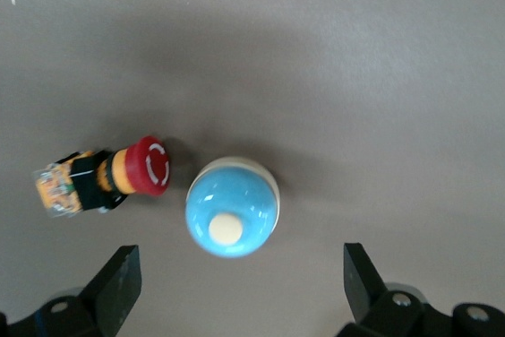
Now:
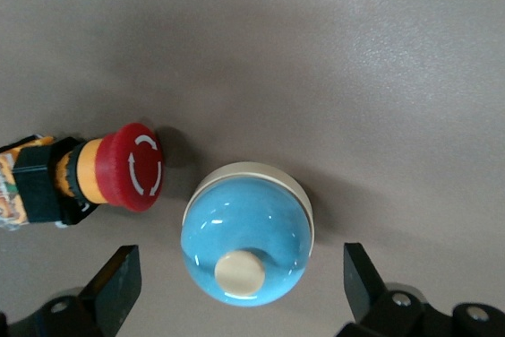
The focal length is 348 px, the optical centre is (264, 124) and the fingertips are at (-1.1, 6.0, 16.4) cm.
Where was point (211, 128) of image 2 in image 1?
[202, 135]
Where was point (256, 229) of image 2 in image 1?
[236, 200]
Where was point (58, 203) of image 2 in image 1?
[100, 195]
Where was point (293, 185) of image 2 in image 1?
[262, 170]
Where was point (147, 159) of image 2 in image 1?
[158, 160]
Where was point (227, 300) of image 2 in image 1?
[220, 251]
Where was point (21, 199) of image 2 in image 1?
[77, 194]
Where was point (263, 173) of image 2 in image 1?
[242, 163]
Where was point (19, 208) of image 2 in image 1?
[74, 201]
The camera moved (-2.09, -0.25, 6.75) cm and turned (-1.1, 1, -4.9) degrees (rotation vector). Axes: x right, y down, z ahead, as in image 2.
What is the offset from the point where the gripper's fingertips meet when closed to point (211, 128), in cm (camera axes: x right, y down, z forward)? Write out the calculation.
In image 1: (202, 135)
Lens distortion: small
With the camera's turn undone = (202, 135) rotated by (1.1, -1, 4.9) degrees = (195, 123)
Disparity in x = 195 - 211 = -16 px
Pixels from centre = 195 - 264 = -69 px
Depth = (focal length * move right - pixels from centre * move ahead) / disparity = (348 * (-2.09) - (-69) * 6.75) / (-16) = (-727.32 - (-465.75)) / (-16) = -261.57 / (-16) = 16.3 cm
Right of the camera = (x - centre x) * depth / focal length = (211 - 264) * 16.3 / 348 = -2.5 cm
Down from the camera = (y - centre y) * depth / focal length = (128 - 124) * 16.3 / 348 = 0.2 cm
Offset = (right, down, depth) - fingertips = (-2.5, 0.2, 16.3) - (-1.1, 6.0, 16.4) = (-1.4, -5.8, -0.1) cm
Between the fingers? no
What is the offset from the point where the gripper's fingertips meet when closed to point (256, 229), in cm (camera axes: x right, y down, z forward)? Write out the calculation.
In image 1: (236, 200)
Lens distortion: small
With the camera's turn undone = (236, 200) rotated by (1.1, -1, 4.9) degrees = (224, 190)
Disparity in y = 190 - 229 = -39 px
Pixels from centre = 190 - 124 = 66 px
Depth = (focal length * move down - pixels from centre * move ahead) / disparity = (348 * (-0.25) - 66 * 6.75) / (-39) = (-87 - 445.5) / (-39) = -532.5 / (-39) = 13.7 cm
Right of the camera = (x - centre x) * depth / focal length = (256 - 264) * 13.7 / 348 = -0.3 cm
Down from the camera = (y - centre y) * depth / focal length = (229 - 124) * 13.7 / 348 = 4.1 cm
Offset = (right, down, depth) - fingertips = (-0.3, 4.1, 13.7) - (-1.1, 6.0, 16.4) = (0.8, -1.9, -2.7) cm
Between the fingers? no
